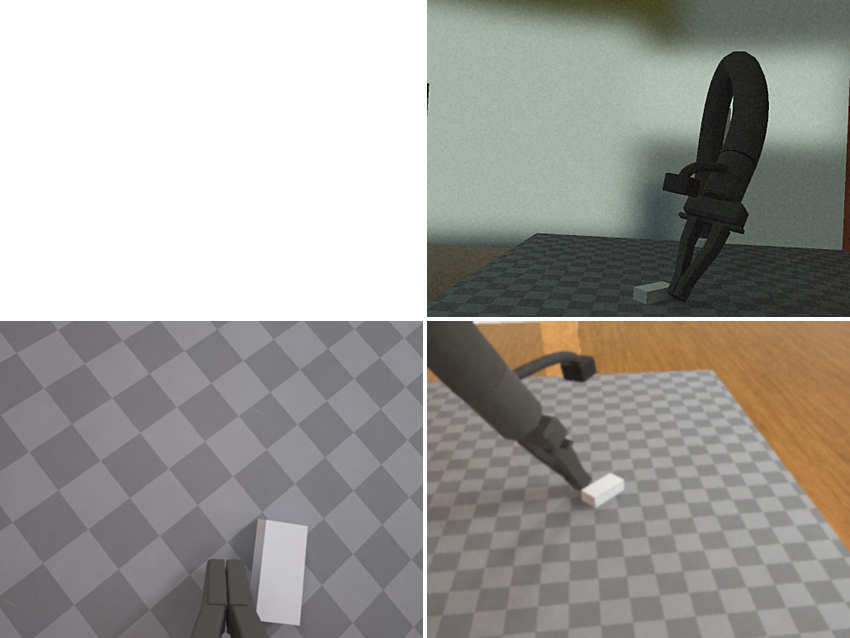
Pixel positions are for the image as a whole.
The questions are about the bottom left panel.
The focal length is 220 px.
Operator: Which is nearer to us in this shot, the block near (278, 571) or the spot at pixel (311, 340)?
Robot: The block near (278, 571).
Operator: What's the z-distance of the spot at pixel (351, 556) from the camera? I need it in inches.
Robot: 5.9 in.
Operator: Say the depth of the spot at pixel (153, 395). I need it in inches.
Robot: 6.0 in.
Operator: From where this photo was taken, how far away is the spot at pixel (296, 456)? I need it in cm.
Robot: 15.7 cm.
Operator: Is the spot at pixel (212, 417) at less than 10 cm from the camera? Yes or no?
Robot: No.
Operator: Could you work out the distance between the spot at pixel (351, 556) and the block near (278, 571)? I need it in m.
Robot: 0.062 m.
